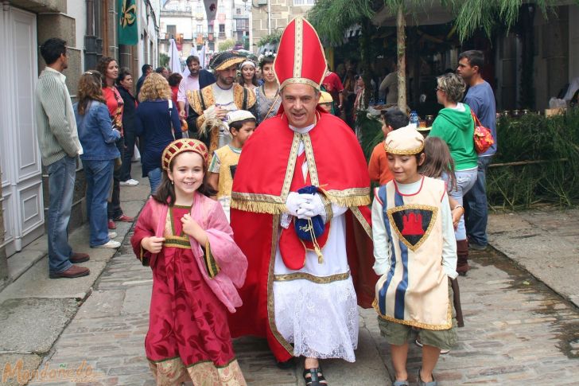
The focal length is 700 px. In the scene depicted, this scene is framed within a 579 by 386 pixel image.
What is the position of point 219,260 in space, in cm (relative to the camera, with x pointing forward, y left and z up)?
(354, 36, -34)

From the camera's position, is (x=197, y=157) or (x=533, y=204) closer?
(x=197, y=157)

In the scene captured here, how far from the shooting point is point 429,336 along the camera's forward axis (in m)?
3.62

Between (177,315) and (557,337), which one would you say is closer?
(177,315)

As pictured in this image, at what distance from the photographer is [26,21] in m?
6.94

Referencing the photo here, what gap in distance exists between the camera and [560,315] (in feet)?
16.3

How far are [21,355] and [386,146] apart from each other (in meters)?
2.67

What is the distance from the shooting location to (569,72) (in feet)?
36.3

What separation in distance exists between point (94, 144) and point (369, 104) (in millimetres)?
5854

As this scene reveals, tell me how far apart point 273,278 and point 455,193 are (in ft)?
7.36

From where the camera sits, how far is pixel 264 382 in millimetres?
4020

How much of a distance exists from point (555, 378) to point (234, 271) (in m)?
1.94

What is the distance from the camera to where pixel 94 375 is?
413 centimetres

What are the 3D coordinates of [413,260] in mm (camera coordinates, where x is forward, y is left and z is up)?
(3641, -649, -352)

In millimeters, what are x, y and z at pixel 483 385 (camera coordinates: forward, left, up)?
(3920, -1091, -1080)

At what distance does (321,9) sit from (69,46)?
156 inches

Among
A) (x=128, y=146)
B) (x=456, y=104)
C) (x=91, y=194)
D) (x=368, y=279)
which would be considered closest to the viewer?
(x=368, y=279)

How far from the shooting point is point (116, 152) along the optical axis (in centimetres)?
706

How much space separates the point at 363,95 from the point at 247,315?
8.51 metres

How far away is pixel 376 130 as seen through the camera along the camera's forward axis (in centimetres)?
937

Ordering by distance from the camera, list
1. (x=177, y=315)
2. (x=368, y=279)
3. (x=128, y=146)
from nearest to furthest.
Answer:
(x=177, y=315), (x=368, y=279), (x=128, y=146)

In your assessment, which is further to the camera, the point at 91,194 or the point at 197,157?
the point at 91,194

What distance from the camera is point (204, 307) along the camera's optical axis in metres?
3.56
